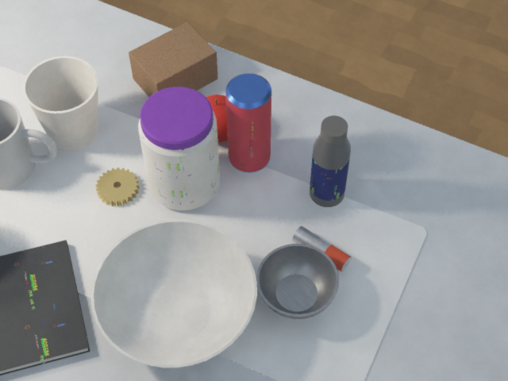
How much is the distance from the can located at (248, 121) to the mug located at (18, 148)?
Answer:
Best guess: 27.9 cm.
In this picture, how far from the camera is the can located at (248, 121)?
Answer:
That's 105.4 cm.
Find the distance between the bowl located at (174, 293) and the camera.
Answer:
I'd estimate 104.5 cm.
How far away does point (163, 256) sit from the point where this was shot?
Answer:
About 105.4 cm.
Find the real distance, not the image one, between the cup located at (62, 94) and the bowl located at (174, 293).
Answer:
Best guess: 31.1 cm.
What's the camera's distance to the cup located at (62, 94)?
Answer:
Somewhere near 116.7 cm.
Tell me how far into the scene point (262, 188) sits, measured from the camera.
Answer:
113.0 cm, roughly.
